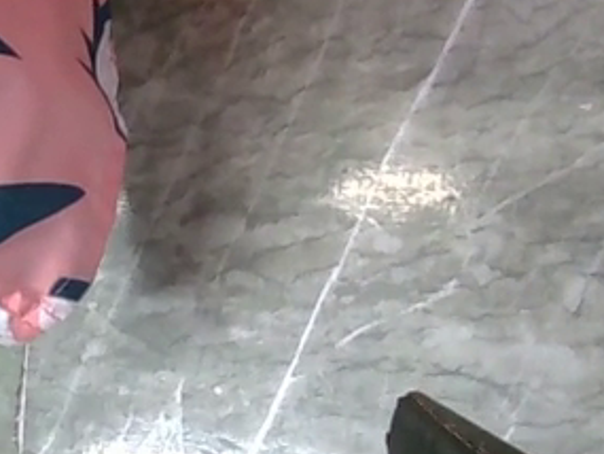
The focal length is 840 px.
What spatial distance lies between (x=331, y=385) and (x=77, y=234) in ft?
0.344

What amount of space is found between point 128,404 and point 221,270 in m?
0.067

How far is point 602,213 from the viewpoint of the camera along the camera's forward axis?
274 mm

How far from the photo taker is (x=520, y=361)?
27.8cm

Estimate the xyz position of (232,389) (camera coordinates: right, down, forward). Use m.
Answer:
(-0.026, 0.061, 0.310)

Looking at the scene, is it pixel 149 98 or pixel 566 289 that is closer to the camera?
pixel 566 289

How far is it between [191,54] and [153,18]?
0.024 metres

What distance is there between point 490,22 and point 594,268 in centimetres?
8.7

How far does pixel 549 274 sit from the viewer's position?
27.8 centimetres

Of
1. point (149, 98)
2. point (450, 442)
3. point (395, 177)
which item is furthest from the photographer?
point (149, 98)

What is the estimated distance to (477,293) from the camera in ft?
0.932

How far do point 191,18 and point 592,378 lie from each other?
0.194m

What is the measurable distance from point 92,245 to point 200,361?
0.237 feet

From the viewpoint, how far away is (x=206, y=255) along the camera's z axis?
0.318m

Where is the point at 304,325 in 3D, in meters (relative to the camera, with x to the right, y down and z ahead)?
(0.000, 0.036, 0.303)

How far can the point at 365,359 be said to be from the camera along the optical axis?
0.965 ft

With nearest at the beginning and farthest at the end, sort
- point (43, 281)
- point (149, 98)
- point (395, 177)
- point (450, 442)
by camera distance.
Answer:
point (450, 442), point (43, 281), point (395, 177), point (149, 98)

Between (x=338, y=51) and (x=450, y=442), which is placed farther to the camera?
(x=338, y=51)

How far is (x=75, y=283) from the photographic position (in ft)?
0.863

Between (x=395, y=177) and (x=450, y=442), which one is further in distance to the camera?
(x=395, y=177)

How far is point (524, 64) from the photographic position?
28.7 cm

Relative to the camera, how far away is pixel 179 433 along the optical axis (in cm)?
31.6

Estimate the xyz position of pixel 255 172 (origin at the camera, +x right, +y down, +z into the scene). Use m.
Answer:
(-0.018, -0.020, 0.315)
